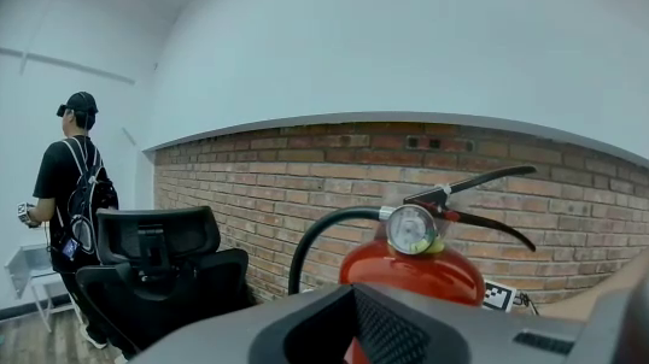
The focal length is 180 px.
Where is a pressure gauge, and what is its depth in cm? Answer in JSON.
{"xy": [413, 232], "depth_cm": 12.5}
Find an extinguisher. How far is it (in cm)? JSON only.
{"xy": [407, 256], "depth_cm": 12.9}
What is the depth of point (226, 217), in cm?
89.8
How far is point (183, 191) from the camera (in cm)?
106.1
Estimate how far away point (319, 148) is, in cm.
70.8
